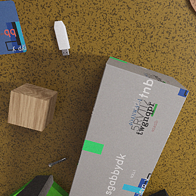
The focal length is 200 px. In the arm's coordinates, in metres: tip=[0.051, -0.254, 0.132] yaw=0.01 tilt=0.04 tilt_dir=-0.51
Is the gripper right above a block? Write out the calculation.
Block: pixel (31, 106)
Where the gripper would land: (125, 115)
Error right in the image ≈ -0.103 m
Error up in the image ≈ -0.001 m
Image right, in the arm's axes = (cos(yaw), sin(yaw)) = (cos(0.01), sin(0.01)) = (1.000, 0.010)
Image up, in the arm's axes = (-sin(yaw), cos(yaw)) = (-0.010, 1.000)
Move = error right * image right + error up * image up = -0.103 * (1.000, 0.010) + (-0.001) * (-0.010, 1.000) = (-0.103, -0.002) m
Goal = tip + move = (0.051, -0.254) + (-0.103, -0.002) = (-0.052, -0.256) m
Length of the move = sqrt((-0.103)^2 + (-0.002)^2) = 0.103 m
Lined up (within 0.02 m)? 0.103 >= 0.02, so no
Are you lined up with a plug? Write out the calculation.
Plug: pixel (61, 37)
Where the gripper would land: (125, 115)
Error right in the image ≈ -0.072 m
Error up in the image ≈ 0.070 m
Image right, in the arm's axes = (cos(yaw), sin(yaw)) = (cos(0.01), sin(0.01)) = (1.000, 0.010)
Image up, in the arm's axes = (-sin(yaw), cos(yaw)) = (-0.010, 1.000)
Move = error right * image right + error up * image up = -0.072 * (1.000, 0.010) + 0.070 * (-0.010, 1.000) = (-0.073, 0.069) m
Goal = tip + move = (0.051, -0.254) + (-0.073, 0.069) = (-0.022, -0.185) m
Length of the move = sqrt((-0.073)^2 + 0.069^2) = 0.100 m
Lined up (within 0.02 m)? 0.100 >= 0.02, so no
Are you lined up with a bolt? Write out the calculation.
Bolt: pixel (57, 162)
Where the gripper would land: (125, 115)
Error right in the image ≈ -0.098 m
Error up in the image ≈ -0.098 m
Image right, in the arm's axes = (cos(yaw), sin(yaw)) = (cos(0.01), sin(0.01)) = (1.000, 0.010)
Image up, in the arm's axes = (-sin(yaw), cos(yaw)) = (-0.010, 1.000)
Move = error right * image right + error up * image up = -0.098 * (1.000, 0.010) + (-0.098) * (-0.010, 1.000) = (-0.097, -0.099) m
Goal = tip + move = (0.051, -0.254) + (-0.097, -0.099) = (-0.046, -0.353) m
Length of the move = sqrt((-0.097)^2 + (-0.099)^2) = 0.139 m
Lined up (within 0.02 m)? 0.139 >= 0.02, so no
